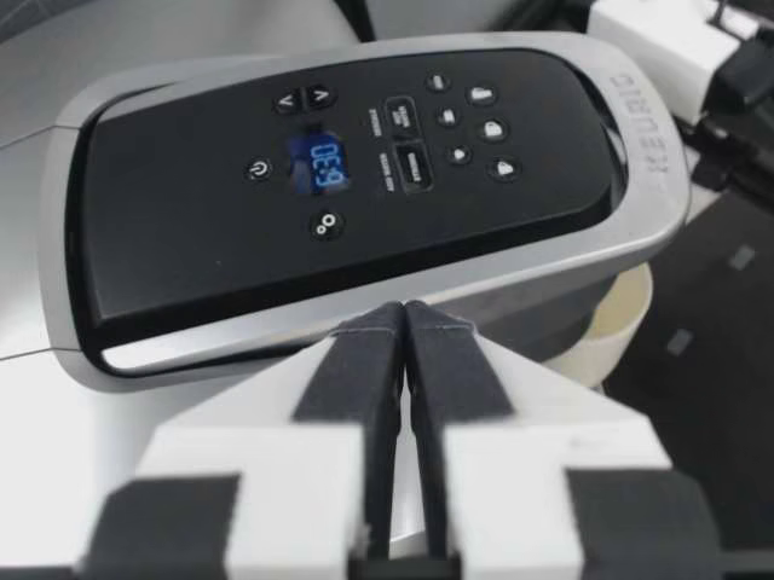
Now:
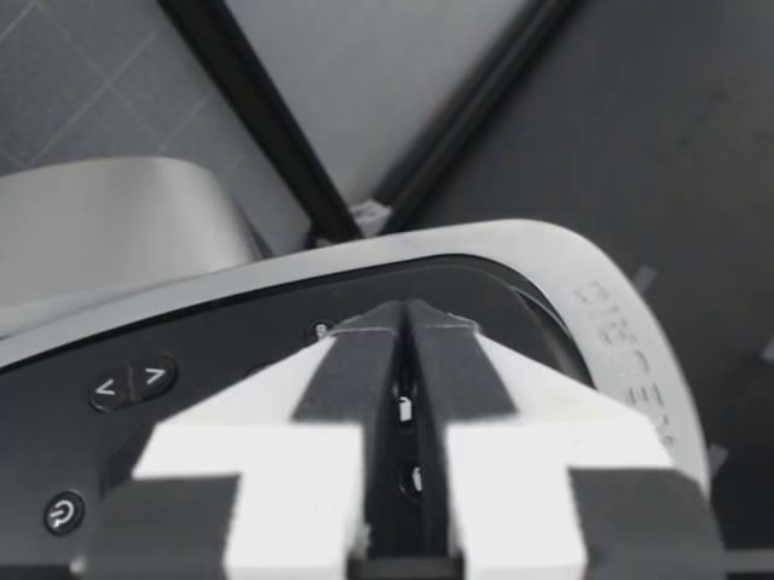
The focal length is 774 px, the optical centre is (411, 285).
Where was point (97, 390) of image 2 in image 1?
[280, 101]
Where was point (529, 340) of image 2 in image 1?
[579, 100]
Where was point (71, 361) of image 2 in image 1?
[258, 86]
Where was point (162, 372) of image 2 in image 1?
[326, 94]
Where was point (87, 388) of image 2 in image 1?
[272, 100]
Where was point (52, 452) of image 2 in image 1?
[246, 138]
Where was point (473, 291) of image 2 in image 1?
[542, 68]
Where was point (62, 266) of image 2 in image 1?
[235, 42]
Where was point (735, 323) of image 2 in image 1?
[707, 236]
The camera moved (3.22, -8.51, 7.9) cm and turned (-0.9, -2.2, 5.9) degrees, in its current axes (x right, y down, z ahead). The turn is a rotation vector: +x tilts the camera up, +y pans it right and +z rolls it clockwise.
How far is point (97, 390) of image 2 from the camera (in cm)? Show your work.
In image 1: (280, 101)
Lens distortion: small
Without the rotation = (280, 101) rotated by (0.9, 2.2, -5.9) degrees = (291, 102)
Disparity in y = 102 − 390 = -288 px
Pixels from centre = 102 − 285 = -183 px
Depth = (focal length × move down − pixels from centre × move ahead) / disparity = (774 × (-8.51) − (-183) × 7.9) / (-288) = (-6586.74 − (-1445.7)) / (-288) = -5141.04 / (-288) = 17.9 cm
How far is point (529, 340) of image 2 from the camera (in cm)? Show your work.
In image 1: (579, 100)
Lens distortion: small
Without the rotation = (579, 100) rotated by (0.9, 2.2, -5.9) degrees = (590, 67)
Disparity in y = 67 − 340 = -273 px
Pixels from centre = 67 − 285 = -218 px
Depth = (focal length × move down − pixels from centre × move ahead) / disparity = (774 × (-8.51) − (-218) × 7.9) / (-273) = (-6586.74 − (-1722.2)) / (-273) = -4864.54 / (-273) = 17.8 cm
